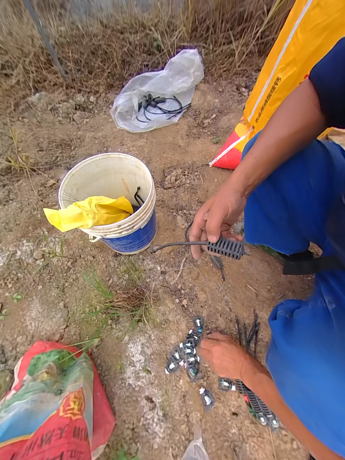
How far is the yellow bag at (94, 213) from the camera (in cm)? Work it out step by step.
Edges: (48, 221), (131, 204)
True size ~ 23.3 cm
Size in the image = sqrt((131 - 48)**2 + (221 - 204)**2) = 85 px
Focal length ~ 150 px
Distance from the camera = focal length * true size / size in the image = 150 * 23.3 / 85 = 41.1 cm
